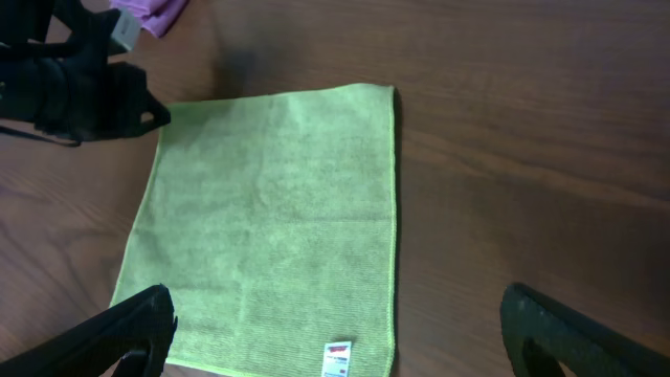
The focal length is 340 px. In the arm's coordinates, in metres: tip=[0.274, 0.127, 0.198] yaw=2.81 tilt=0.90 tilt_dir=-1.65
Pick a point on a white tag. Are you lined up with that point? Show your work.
White tag: pixel (336, 350)
Spot straight below the gripper: (409, 333)
Gap right in the picture ≈ -0.061 m
Gap up in the picture ≈ -0.014 m
Picture right, in the arm's axes = (cos(yaw), sin(yaw)) = (cos(2.81), sin(2.81)) = (-0.946, 0.326)
Picture up, in the arm's axes = (-sin(yaw), cos(yaw)) = (-0.326, -0.946)
Move = gap right × picture right + gap up × picture up = -0.061 × (-0.946, 0.326) + (-0.014) × (-0.326, -0.946) = (0.062, -0.007) m
Target = tip + move = (0.274, 0.127) + (0.062, -0.007) = (0.336, 0.120) m
Length of the move = √(0.062² + (-0.007)²) = 0.062 m
Lined up (within 0.02 m)? 0.062 ≥ 0.02, so no
